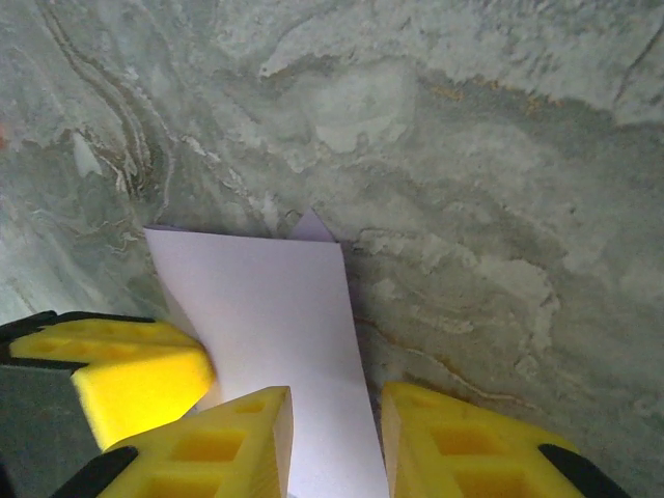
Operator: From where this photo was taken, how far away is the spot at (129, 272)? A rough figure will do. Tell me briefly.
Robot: Roughly 17 centimeters.
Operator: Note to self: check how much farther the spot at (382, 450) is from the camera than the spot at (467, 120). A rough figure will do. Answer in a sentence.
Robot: The spot at (382, 450) sits 4 centimeters further back.
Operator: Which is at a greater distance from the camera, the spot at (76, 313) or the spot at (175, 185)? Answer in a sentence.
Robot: The spot at (76, 313) is deeper.
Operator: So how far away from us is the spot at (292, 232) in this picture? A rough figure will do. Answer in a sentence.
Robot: It's roughly 10 centimeters from the lens.
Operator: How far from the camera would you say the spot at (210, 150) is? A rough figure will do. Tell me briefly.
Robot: Estimated at 11 centimeters.
